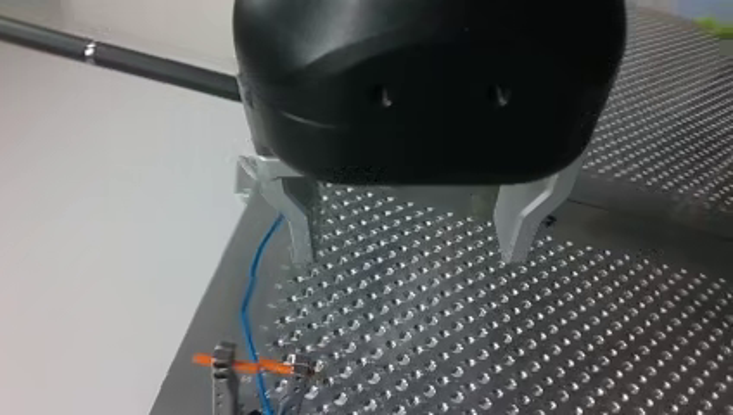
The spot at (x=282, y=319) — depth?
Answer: Roughly 38.6 centimetres from the viewpoint.
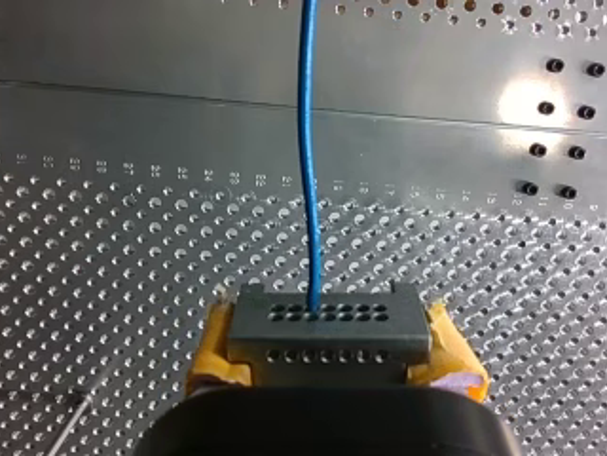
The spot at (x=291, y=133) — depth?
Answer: Roughly 43.0 centimetres from the viewpoint.
